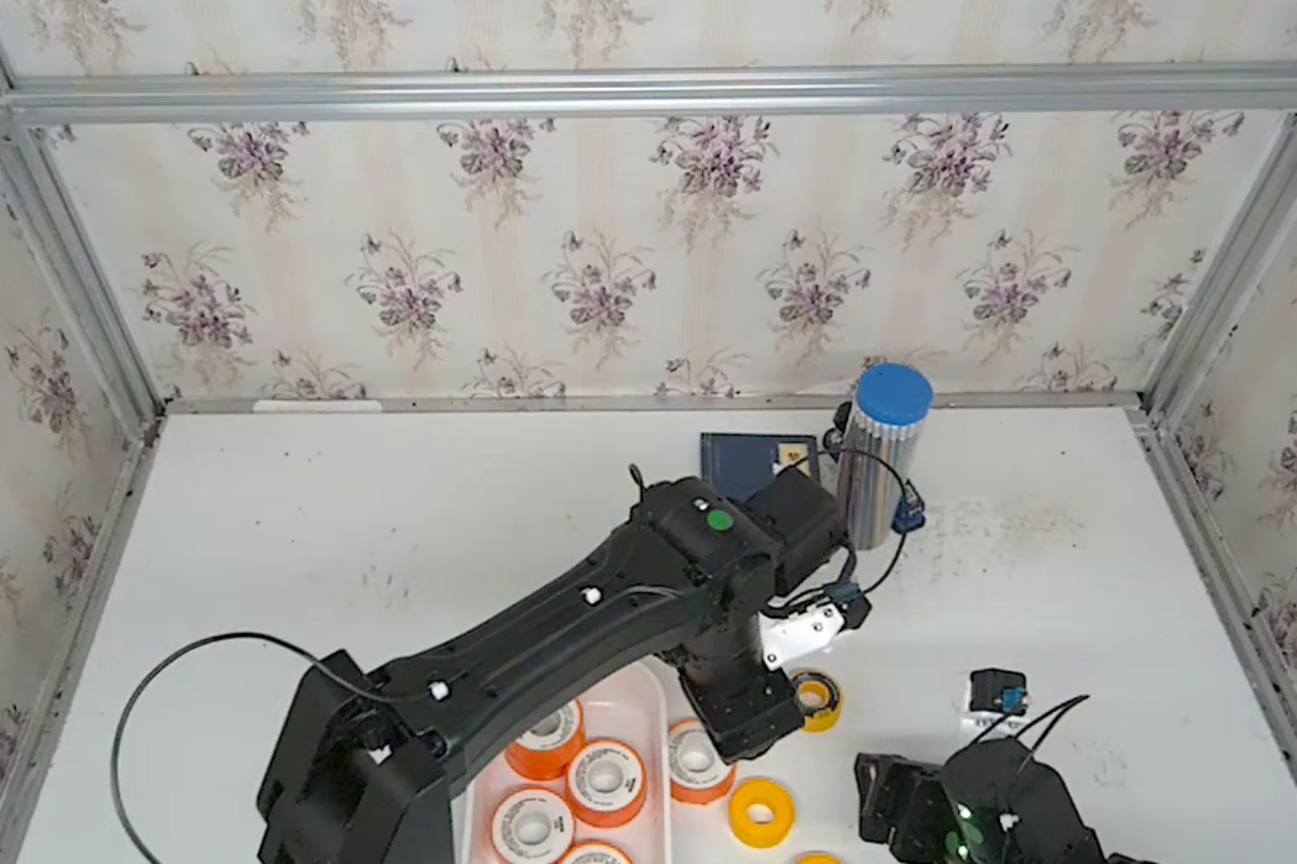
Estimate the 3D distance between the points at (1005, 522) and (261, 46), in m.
0.863
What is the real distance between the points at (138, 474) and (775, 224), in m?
0.769
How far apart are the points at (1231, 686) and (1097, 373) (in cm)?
41.4
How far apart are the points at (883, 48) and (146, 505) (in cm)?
87.1
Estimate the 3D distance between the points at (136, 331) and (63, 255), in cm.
13.0
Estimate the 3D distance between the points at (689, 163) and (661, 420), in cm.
30.8
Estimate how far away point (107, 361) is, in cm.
118.6
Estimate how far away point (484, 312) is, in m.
1.179
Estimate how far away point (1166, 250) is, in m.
1.130
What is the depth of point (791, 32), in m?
0.964
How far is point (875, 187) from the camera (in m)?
1.081
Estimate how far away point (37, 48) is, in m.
0.945
